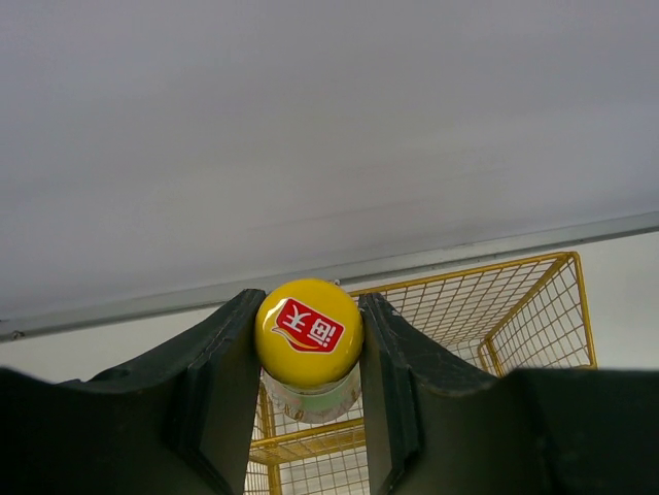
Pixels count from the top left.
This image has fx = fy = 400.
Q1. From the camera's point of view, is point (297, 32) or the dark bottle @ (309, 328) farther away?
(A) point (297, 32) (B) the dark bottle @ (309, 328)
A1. A

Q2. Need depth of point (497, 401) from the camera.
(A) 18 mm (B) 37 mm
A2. B

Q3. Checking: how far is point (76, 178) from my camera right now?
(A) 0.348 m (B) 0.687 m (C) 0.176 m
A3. A

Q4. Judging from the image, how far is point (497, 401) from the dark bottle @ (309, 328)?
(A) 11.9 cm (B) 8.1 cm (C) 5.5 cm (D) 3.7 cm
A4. B

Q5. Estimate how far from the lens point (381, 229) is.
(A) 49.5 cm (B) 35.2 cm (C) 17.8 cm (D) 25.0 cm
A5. A

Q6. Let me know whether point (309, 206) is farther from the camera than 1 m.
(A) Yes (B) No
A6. B

